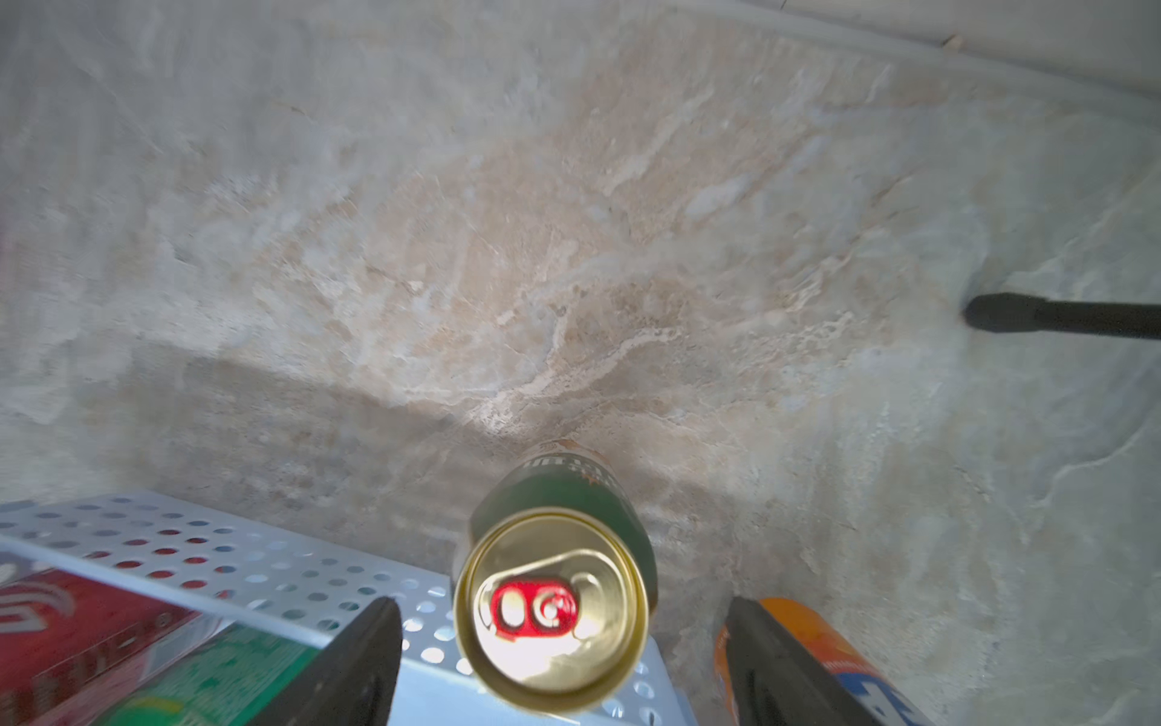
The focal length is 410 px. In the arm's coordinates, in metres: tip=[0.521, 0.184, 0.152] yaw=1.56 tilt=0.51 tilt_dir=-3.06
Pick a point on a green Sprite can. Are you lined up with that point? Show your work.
Green Sprite can: pixel (554, 568)
Going straight down, the gripper lands at: (568, 584)
Gap right in the image ≈ -0.004 m
Gap up in the image ≈ 0.003 m
Image right, in the arm's axes = (cos(yaw), sin(yaw)) = (cos(1.56), sin(1.56)) = (0.011, 1.000)
Image up, in the arm's axes = (-sin(yaw), cos(yaw)) = (-1.000, 0.011)
Move = gap right × image right + gap up × image up = -0.004 × (0.011, 1.000) + 0.003 × (-1.000, 0.011) = (-0.003, -0.004) m
Goal = tip + move = (0.521, 0.184) + (-0.003, -0.004) = (0.518, 0.180) m
Distance to move = √((-0.003)² + (-0.004)²) = 0.005 m
Lined up (within 0.02 m)? 0.005 < 0.02, so yes
